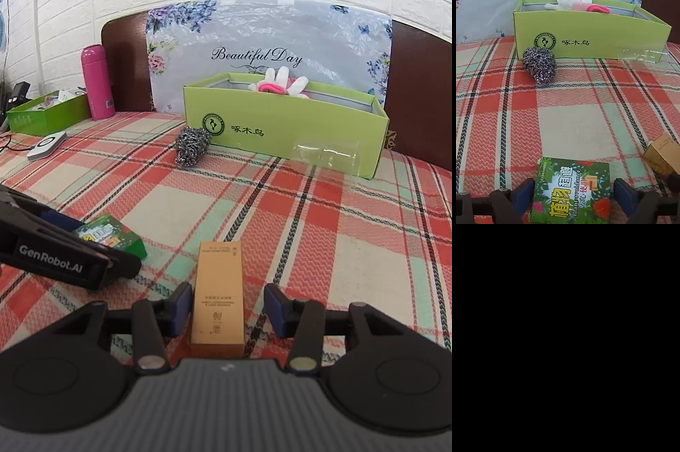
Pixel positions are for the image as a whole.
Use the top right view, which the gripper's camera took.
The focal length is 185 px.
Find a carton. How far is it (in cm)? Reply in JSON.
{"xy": [668, 158], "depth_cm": 16.3}
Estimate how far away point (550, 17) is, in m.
0.233
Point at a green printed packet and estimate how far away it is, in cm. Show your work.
Location: (572, 192)
Edge pixels: (533, 192), (609, 199)
Size in the image = √((609 − 533)² + (199 − 192)²) = 76 px
Real size ≈ 5.8 cm
Depth = focal length × real size / size in the image = 185 × 5.8 / 76 = 14.1 cm
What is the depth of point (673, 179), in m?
0.149
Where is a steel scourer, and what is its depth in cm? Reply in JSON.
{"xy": [540, 64], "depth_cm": 22.8}
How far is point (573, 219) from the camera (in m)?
0.124
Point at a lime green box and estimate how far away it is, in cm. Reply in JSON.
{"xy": [591, 36], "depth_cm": 27.0}
